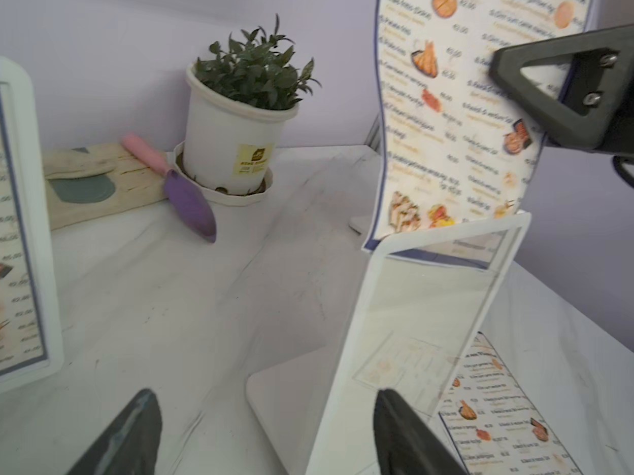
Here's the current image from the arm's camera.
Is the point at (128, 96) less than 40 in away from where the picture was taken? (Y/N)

Y

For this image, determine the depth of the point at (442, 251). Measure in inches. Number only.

8.9

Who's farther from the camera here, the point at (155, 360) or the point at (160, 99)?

point at (160, 99)

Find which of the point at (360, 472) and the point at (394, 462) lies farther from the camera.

point at (360, 472)

